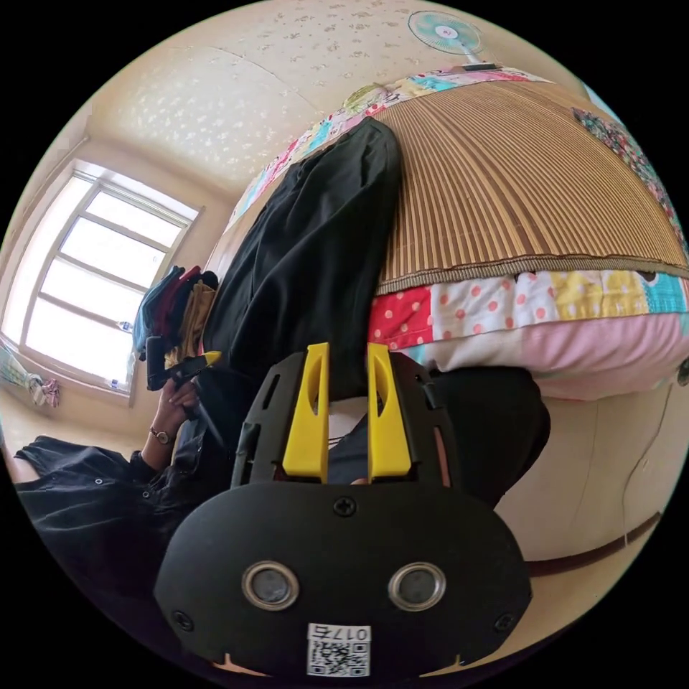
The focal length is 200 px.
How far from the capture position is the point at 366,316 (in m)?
0.19

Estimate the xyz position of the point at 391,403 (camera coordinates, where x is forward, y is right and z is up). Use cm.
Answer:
(8.0, 1.9, -2.1)

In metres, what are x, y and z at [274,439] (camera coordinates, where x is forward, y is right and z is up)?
(0.067, -0.026, -0.032)

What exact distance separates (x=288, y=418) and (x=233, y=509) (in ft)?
0.13

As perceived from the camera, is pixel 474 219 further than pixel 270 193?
No

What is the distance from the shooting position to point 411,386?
87 mm

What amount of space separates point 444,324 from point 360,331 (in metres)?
0.08

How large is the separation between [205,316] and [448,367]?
0.75 m

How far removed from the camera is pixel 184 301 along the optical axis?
1.804 feet

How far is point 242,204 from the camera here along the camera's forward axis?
3.384 ft

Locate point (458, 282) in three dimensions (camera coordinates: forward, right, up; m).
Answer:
(0.143, 0.093, 0.057)

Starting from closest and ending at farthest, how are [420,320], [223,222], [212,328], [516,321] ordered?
[516,321] < [420,320] < [212,328] < [223,222]

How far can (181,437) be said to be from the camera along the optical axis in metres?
0.42

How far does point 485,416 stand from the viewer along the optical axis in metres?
0.13

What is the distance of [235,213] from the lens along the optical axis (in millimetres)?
1114

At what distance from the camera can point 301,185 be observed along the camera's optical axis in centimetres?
37.0

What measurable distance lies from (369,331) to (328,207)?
231mm

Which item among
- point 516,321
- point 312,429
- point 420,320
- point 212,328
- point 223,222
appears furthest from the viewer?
point 223,222

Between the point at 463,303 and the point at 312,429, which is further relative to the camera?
the point at 463,303

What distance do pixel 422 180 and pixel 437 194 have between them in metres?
0.04

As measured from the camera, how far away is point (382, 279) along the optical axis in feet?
0.62

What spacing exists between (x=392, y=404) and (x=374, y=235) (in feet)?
0.62

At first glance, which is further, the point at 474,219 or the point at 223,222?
the point at 223,222
